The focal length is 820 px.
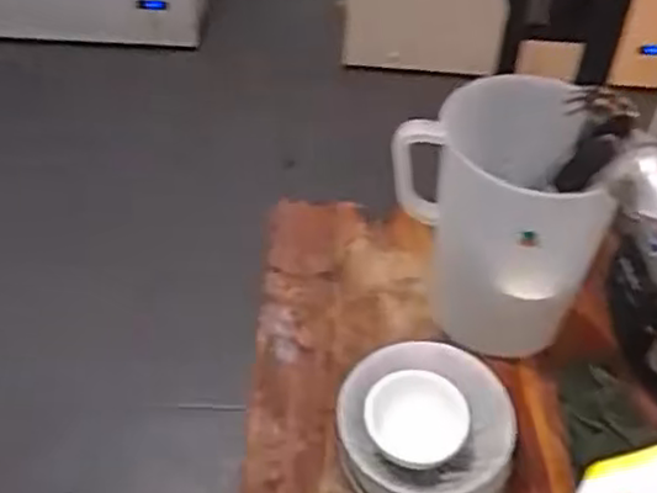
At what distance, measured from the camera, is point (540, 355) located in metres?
0.959

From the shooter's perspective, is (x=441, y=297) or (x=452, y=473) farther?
(x=441, y=297)

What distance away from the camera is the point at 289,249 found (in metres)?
1.032

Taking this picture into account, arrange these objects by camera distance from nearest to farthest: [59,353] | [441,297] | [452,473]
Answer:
[452,473] < [441,297] < [59,353]

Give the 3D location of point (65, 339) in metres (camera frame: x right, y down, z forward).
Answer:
(-0.673, 0.230, 2.253)

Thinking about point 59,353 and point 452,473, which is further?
point 59,353

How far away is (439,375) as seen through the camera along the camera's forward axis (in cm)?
84.4

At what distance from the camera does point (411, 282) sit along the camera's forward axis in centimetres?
102.3

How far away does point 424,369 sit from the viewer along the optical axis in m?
0.854

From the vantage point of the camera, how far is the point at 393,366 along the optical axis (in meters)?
0.860

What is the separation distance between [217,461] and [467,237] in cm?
103.2

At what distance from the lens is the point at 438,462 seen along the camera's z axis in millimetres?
795

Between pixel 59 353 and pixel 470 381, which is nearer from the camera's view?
pixel 470 381

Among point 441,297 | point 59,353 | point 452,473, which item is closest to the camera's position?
point 452,473

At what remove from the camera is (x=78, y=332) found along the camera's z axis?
2267mm

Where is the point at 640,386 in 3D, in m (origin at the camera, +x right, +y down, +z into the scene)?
(0.346, 0.151, 0.906)

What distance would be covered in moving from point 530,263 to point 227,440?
1.047 meters

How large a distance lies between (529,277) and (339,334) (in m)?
0.232

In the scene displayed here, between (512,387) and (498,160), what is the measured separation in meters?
0.261

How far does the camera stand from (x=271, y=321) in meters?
0.965

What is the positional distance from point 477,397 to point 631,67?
2.129 m

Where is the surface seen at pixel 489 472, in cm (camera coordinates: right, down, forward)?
(15.4, 20.7, 79.0)

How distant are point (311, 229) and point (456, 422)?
0.345m
